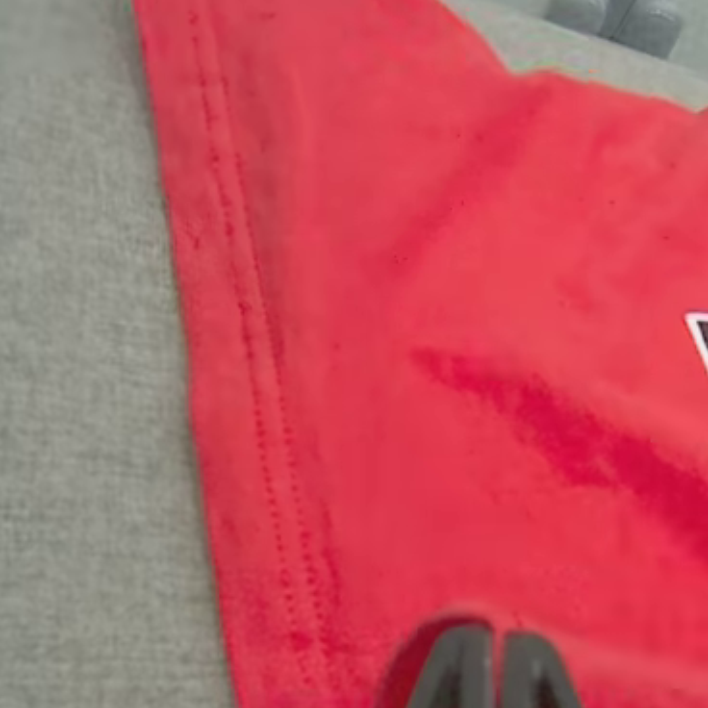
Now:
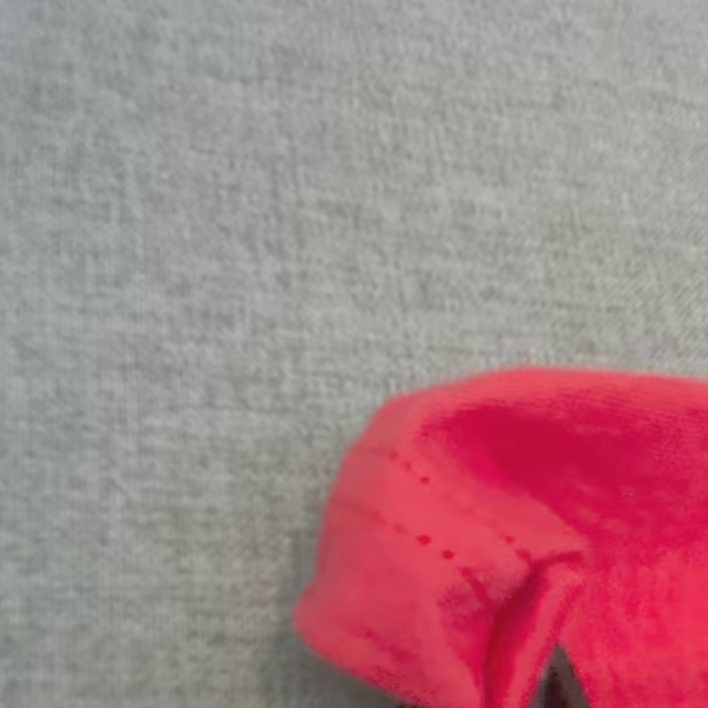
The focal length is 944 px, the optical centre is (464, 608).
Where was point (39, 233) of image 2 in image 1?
[52, 197]
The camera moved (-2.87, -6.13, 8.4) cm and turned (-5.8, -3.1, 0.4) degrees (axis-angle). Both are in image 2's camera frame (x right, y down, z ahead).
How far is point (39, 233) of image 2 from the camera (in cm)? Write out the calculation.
Same point in image 1: (52, 197)
Lens distortion: small
Without the rotation = (52, 197) rotated by (5.8, 3.1, -0.4) degrees = (89, 92)
Shift in y = 92 - 233 = -141 px
Pixels from centre = 92 - 608 = -516 px
Depth = (focal length * move down - pixels from centre * move ahead) / shift = (944 * (-6.13) - (-516) * 8.4) / (-141) = (-5786.72 - (-4334.4)) / (-141) = -1452.32 / (-141) = 10.3 cm
